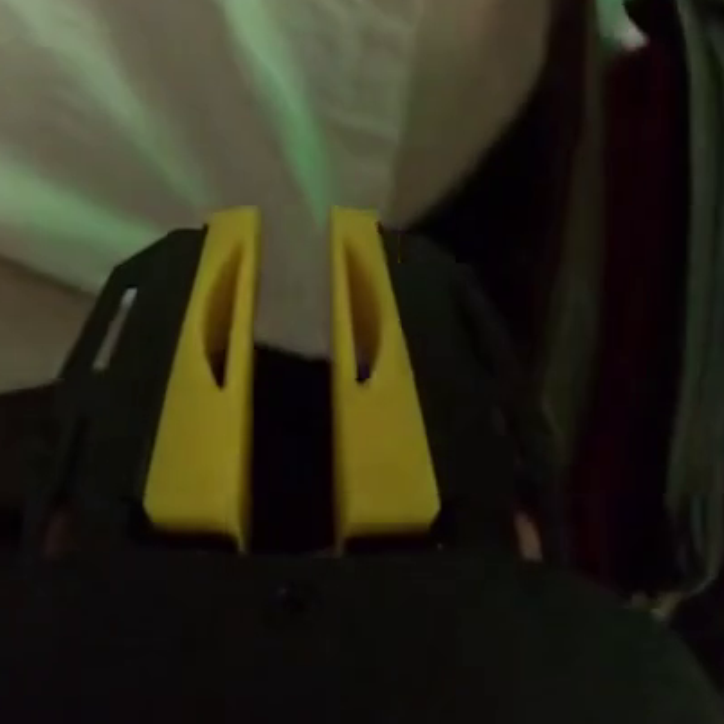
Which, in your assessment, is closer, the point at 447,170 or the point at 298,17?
the point at 298,17

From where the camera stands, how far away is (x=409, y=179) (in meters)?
0.279

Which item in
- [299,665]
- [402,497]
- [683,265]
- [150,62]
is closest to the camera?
[299,665]

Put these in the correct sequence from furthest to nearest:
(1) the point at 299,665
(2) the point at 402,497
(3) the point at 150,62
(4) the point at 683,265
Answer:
1. (4) the point at 683,265
2. (3) the point at 150,62
3. (2) the point at 402,497
4. (1) the point at 299,665

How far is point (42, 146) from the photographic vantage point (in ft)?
0.607

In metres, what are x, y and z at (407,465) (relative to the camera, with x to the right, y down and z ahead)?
(0.007, 0.015, 0.073)

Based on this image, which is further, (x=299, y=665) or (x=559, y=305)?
(x=559, y=305)

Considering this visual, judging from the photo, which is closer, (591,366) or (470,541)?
(470,541)

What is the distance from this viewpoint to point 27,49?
0.556ft

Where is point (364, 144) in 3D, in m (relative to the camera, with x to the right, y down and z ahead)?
(0.003, -0.118, 0.260)

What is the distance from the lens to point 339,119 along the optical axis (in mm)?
249

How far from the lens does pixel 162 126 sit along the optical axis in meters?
0.208

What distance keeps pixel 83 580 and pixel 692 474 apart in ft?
1.010

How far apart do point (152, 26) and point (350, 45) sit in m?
0.111

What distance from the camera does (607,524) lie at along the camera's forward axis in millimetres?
289

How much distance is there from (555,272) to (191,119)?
0.217 m

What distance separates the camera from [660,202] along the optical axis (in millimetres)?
248

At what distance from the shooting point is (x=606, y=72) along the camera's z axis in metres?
0.264

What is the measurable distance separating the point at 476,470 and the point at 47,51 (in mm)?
246

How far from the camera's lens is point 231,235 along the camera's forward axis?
10.1cm

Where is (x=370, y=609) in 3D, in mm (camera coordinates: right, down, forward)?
(1, 27, 54)

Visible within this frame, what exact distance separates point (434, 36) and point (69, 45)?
0.710 feet

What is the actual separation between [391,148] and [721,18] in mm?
217
